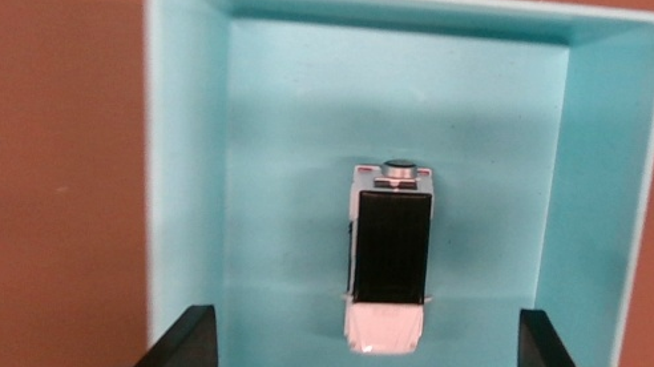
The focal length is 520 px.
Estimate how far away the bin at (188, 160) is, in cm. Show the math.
True size ≈ 24.2 cm
Edges: (148, 210), (644, 210)
Apparent size = 644 - 148 = 496 px
Depth = focal length * true size / apparent size = 520 * 24.2 / 496 = 25.4 cm
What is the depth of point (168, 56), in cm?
23.5
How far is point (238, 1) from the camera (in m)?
0.290
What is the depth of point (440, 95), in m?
0.340
